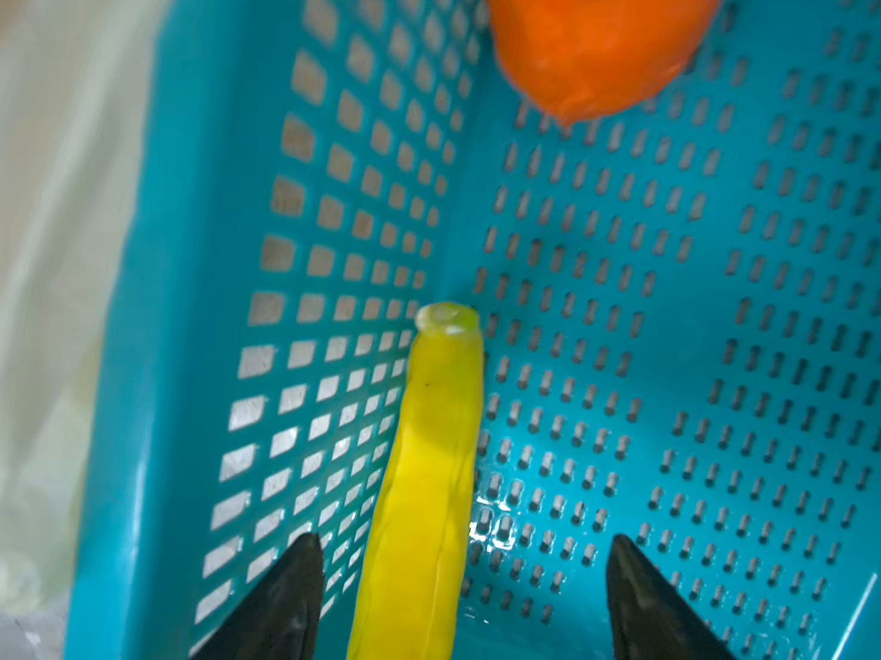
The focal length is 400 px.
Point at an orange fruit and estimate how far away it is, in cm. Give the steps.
Position in the image: (600, 13)
Endpoints: (494, 34), (704, 34)
Size in the image = 704 - 494 = 210 px
Actual size ≈ 5.9 cm
Depth = focal length × actual size / size in the image = 400 × 5.9 / 210 = 11.2 cm
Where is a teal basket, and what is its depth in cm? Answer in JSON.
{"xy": [755, 269], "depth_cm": 15.1}
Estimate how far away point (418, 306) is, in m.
0.151
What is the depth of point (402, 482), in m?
0.139
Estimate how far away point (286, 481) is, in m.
0.105
